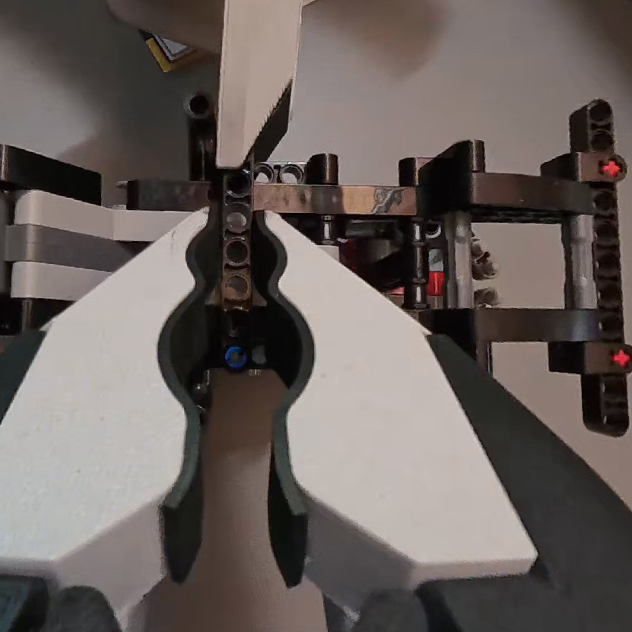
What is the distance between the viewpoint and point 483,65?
26.5cm

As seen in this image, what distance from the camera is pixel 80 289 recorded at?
0.443ft

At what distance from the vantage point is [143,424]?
0.08 m

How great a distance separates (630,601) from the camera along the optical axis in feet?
0.22

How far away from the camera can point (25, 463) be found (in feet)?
0.23

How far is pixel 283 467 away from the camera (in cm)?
7.5
